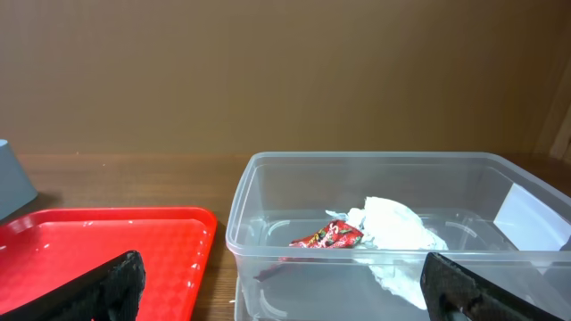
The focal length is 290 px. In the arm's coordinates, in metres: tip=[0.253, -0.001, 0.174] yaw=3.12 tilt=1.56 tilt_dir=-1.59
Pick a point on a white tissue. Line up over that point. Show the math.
White tissue: pixel (389, 224)
Where the gripper would land: below the picture
Error right in the picture: about 0.112 m
Error up in the picture: about 0.183 m
Picture right, in the arm's axes = (cos(yaw), sin(yaw)) = (cos(3.12), sin(3.12)) = (-1.000, 0.022)
Picture up, in the arm's axes = (-sin(yaw), cos(yaw)) = (-0.022, -1.000)
Move = error right * picture right + error up * picture up = 0.112 * (-1.000, 0.022) + 0.183 * (-0.022, -1.000) = (-0.116, -0.181) m
New position = tip + move = (0.253, -0.001) + (-0.116, -0.181) = (0.137, -0.182) m
Length of the move = sqrt((-0.116)^2 + (-0.181)^2) = 0.215 m
Lined up already (within 0.02 m)? 0.215 >= 0.02, so no
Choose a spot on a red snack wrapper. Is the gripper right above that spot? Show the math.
Red snack wrapper: pixel (337, 235)
Where the gripper would land: below the picture
Error right in the picture: about 0.063 m
Error up in the picture: about 0.211 m
Picture right, in the arm's axes = (cos(yaw), sin(yaw)) = (cos(3.12), sin(3.12)) = (-1.000, 0.022)
Picture up, in the arm's axes = (-sin(yaw), cos(yaw)) = (-0.022, -1.000)
Move = error right * picture right + error up * picture up = 0.063 * (-1.000, 0.022) + 0.211 * (-0.022, -1.000) = (-0.068, -0.210) m
New position = tip + move = (0.253, -0.001) + (-0.068, -0.210) = (0.185, -0.211) m
Length of the move = sqrt((-0.068)^2 + (-0.210)^2) = 0.221 m
Lined up (within 0.02 m)? 0.221 >= 0.02, so no
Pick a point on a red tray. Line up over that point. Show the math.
Red tray: pixel (58, 242)
Where the gripper would land: below the picture
Error right in the picture: about -0.306 m
Error up in the picture: about 0.227 m
Picture right, in the arm's axes = (cos(yaw), sin(yaw)) = (cos(3.12), sin(3.12)) = (-1.000, 0.022)
Picture up, in the arm's axes = (-sin(yaw), cos(yaw)) = (-0.022, -1.000)
Move = error right * picture right + error up * picture up = -0.306 * (-1.000, 0.022) + 0.227 * (-0.022, -1.000) = (0.301, -0.234) m
New position = tip + move = (0.253, -0.001) + (0.301, -0.234) = (0.554, -0.235) m
Length of the move = sqrt(0.301^2 + (-0.234)^2) = 0.381 m
Lined up already (within 0.02 m)? 0.381 >= 0.02, so no
